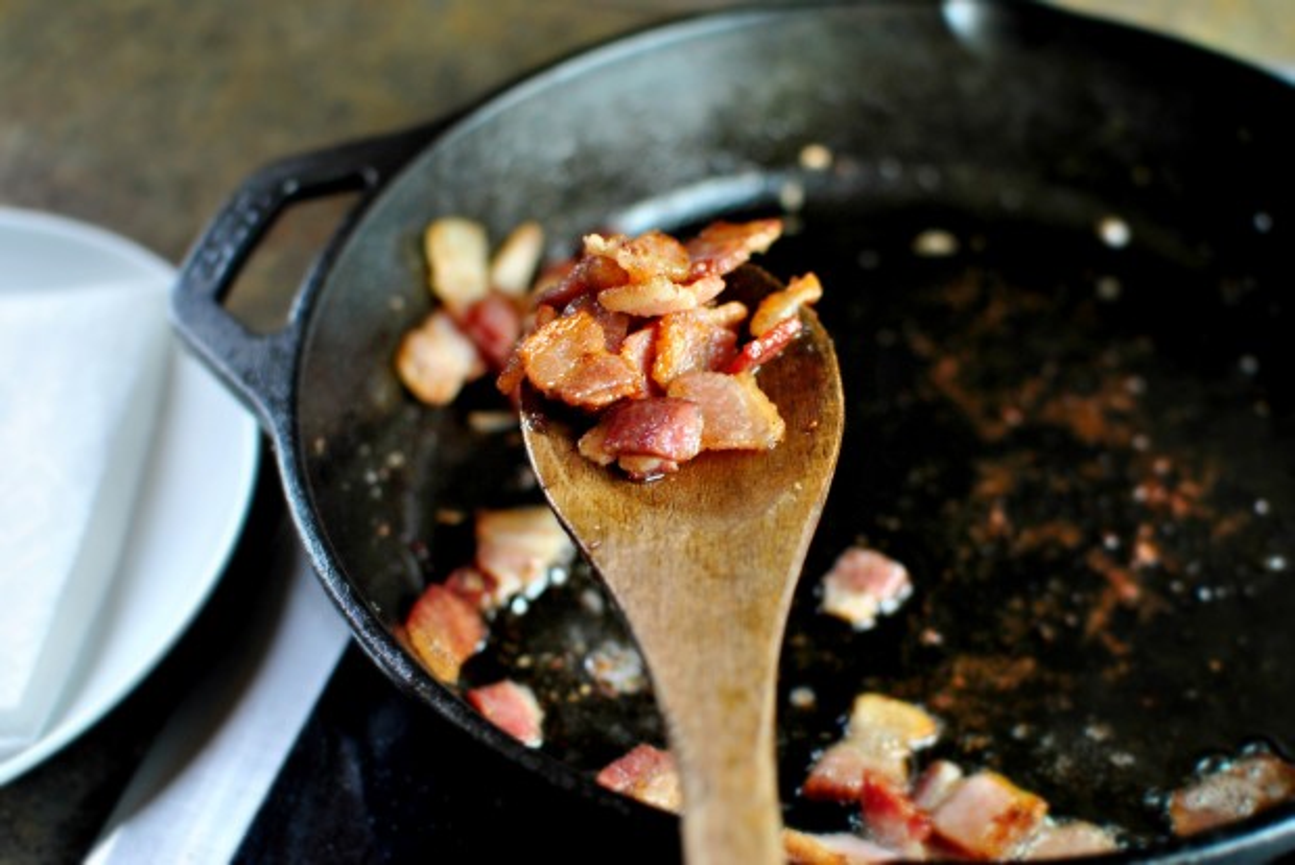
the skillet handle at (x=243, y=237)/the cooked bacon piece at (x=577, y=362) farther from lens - The skillet handle
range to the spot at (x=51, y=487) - 559 millimetres
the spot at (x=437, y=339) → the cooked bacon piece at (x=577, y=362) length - 127 millimetres
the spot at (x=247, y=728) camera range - 537 millimetres
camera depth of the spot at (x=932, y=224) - 665 millimetres
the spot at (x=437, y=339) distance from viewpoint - 605 millimetres
